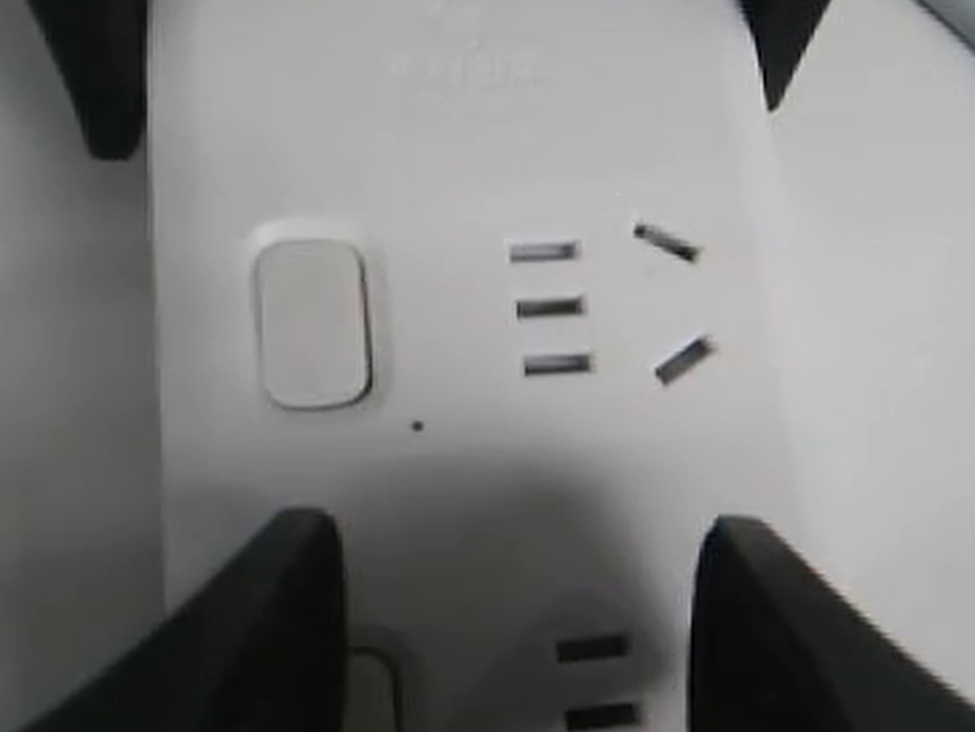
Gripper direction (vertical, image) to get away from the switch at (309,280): down.
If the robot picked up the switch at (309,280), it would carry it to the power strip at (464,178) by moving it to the right in the frame.
